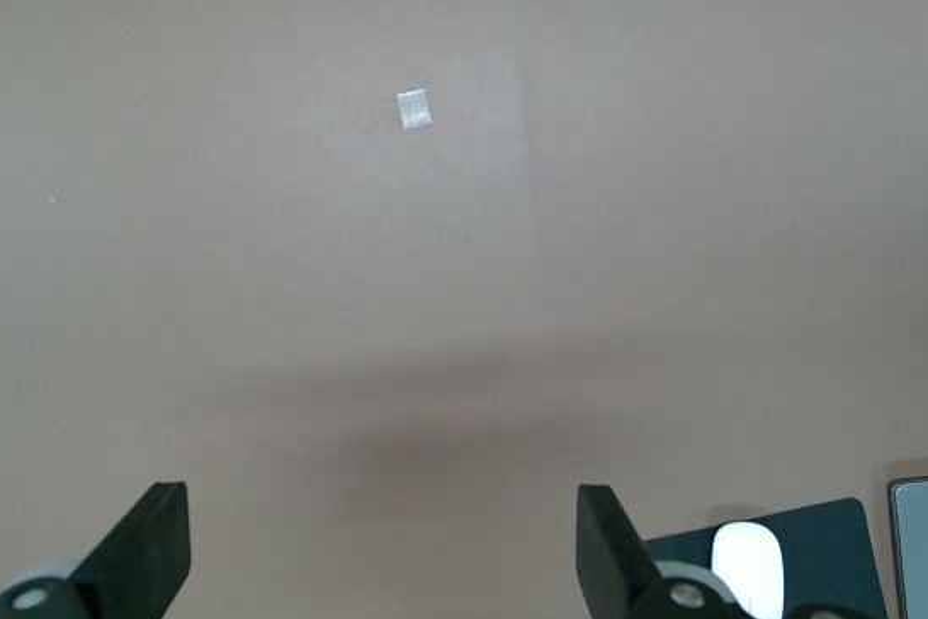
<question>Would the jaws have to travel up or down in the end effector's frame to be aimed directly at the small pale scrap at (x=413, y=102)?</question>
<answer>up</answer>
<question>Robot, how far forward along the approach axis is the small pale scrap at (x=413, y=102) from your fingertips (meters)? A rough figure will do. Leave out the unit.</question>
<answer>0.41</answer>
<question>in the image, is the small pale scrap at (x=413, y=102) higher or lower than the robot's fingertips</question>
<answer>higher</answer>
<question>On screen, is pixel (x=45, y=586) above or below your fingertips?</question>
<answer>below</answer>
